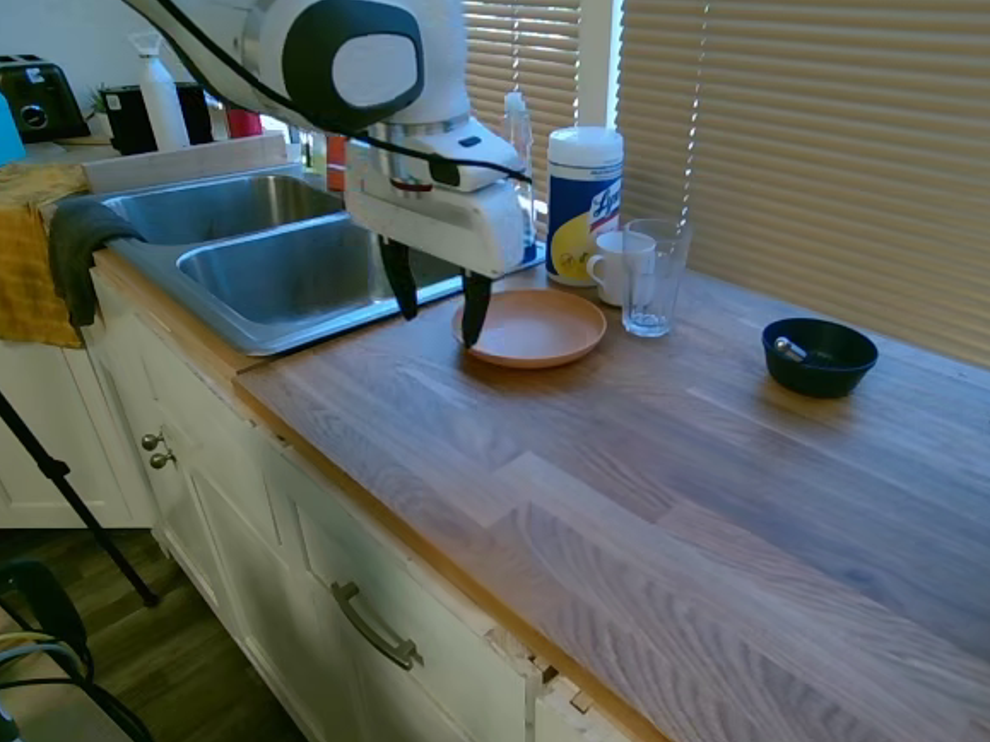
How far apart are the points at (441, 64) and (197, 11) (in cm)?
17.1
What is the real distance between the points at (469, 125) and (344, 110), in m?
0.133
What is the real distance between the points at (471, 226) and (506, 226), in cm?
3.3
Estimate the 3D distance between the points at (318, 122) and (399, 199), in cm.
15.7
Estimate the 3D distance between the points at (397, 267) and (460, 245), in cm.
11.1
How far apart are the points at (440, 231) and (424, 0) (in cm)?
18.0
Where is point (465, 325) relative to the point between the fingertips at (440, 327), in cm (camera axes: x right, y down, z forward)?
3.1, 0.2, -4.6
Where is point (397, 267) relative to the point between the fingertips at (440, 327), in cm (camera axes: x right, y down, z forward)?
-3.9, -5.8, -2.3
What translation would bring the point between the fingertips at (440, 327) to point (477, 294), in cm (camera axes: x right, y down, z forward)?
4.4, -2.5, -6.6
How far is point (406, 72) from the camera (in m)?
0.471
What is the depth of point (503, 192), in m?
0.554
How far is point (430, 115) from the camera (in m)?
0.527
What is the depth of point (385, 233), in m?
0.644
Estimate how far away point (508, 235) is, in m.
0.563
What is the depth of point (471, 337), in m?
0.659
